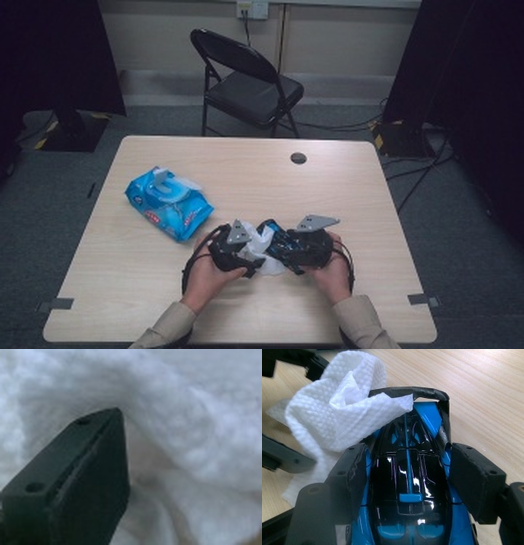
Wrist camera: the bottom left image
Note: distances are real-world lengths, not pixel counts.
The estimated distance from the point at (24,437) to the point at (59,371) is 20 mm.
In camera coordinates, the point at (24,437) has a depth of 93 mm.
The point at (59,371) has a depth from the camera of 79 mm.
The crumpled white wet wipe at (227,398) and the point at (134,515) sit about 36 mm from each other.
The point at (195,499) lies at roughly 91 mm from the camera.
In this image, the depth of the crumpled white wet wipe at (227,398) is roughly 77 mm.
